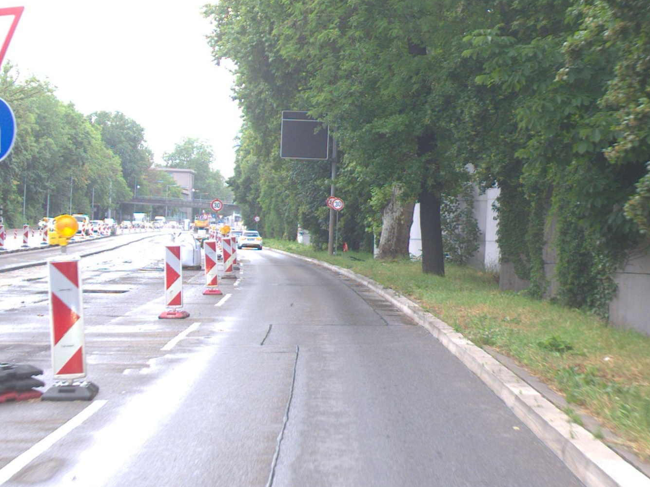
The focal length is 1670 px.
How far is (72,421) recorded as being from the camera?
13310mm

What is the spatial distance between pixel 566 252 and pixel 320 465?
28308 mm

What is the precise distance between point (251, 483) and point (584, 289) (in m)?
24.1

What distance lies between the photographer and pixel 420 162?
160 feet

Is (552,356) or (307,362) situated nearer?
(552,356)

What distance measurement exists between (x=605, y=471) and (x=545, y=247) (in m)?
33.5

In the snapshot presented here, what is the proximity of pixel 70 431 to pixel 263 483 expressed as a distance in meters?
3.11

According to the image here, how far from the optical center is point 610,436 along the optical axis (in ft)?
36.4

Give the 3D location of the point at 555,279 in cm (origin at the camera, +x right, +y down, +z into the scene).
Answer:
(537, 83, 3871)

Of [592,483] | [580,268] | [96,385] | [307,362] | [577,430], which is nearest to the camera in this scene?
[592,483]

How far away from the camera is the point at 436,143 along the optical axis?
5021cm

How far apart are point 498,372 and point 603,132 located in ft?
20.1

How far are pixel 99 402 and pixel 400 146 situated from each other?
3437 cm

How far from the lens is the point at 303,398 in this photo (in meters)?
15.2

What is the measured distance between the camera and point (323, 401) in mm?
14978

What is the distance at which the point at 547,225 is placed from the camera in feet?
116

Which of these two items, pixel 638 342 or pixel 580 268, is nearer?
pixel 638 342

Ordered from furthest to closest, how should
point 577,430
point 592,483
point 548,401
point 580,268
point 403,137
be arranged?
point 403,137 → point 580,268 → point 548,401 → point 577,430 → point 592,483

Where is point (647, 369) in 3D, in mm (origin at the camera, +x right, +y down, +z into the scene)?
(3219, 1251, 16584)

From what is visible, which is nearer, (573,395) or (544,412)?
(544,412)

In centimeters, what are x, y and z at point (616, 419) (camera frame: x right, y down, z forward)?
(217, 130, 1237)

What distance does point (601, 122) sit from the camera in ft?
77.1

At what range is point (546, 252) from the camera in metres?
43.1
